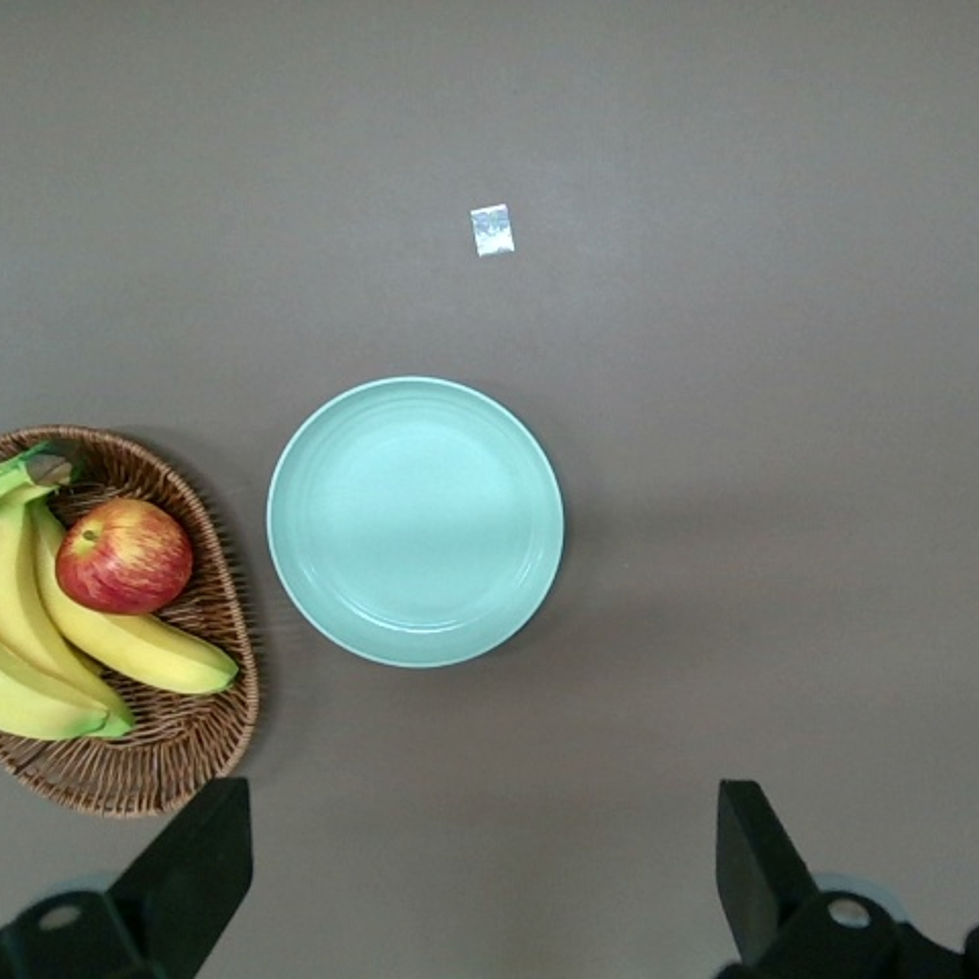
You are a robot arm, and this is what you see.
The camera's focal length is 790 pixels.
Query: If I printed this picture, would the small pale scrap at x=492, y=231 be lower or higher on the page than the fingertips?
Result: higher
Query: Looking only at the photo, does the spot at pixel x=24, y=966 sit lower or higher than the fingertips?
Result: lower
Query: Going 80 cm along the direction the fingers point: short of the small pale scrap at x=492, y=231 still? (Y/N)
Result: N
